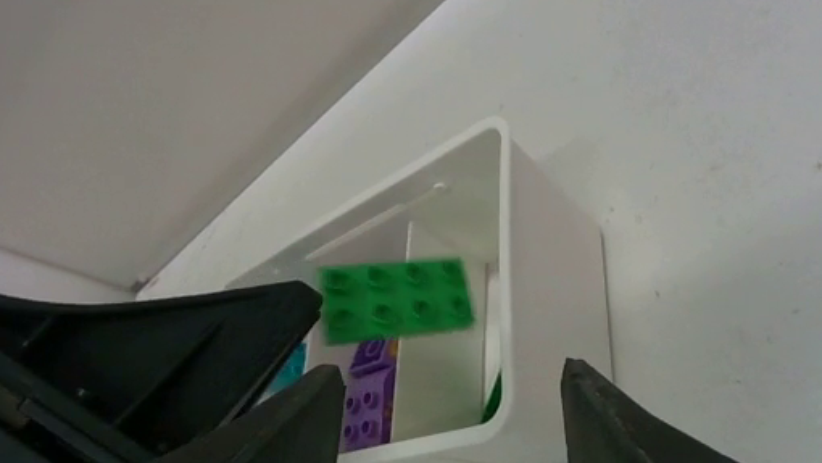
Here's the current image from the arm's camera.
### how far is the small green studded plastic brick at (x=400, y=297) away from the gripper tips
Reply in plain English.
The gap between the jaw tips and the small green studded plastic brick at (x=400, y=297) is about 11.4 cm.

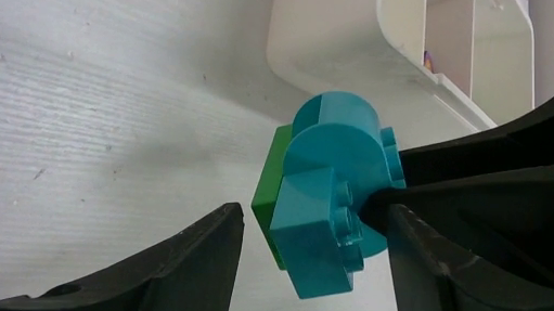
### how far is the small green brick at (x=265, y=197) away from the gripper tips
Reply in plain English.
The gap between the jaw tips and the small green brick at (x=265, y=197) is about 2.0 cm.

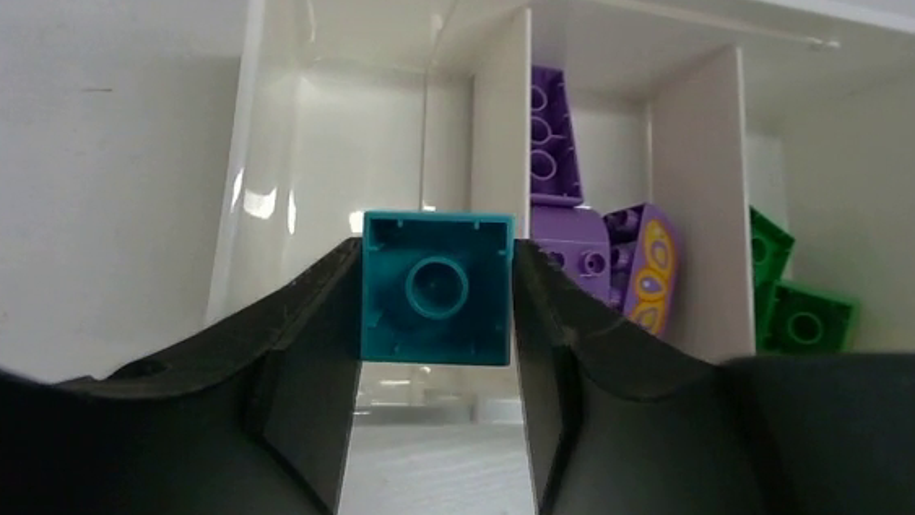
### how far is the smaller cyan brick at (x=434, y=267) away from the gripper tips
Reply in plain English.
The gap between the jaw tips and the smaller cyan brick at (x=434, y=267) is about 1.1 cm.

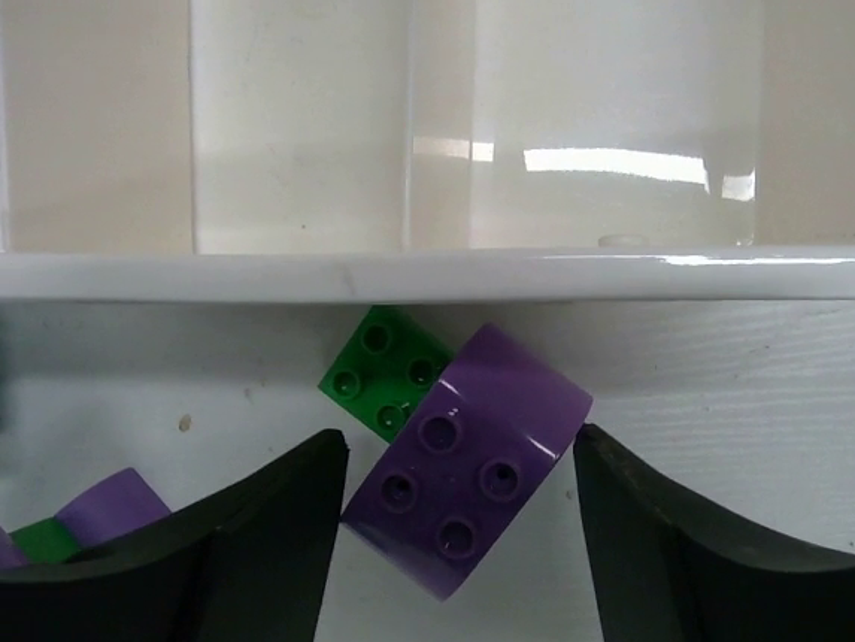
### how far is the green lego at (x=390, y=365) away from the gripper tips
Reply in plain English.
The gap between the jaw tips and the green lego at (x=390, y=365) is about 3.4 cm.

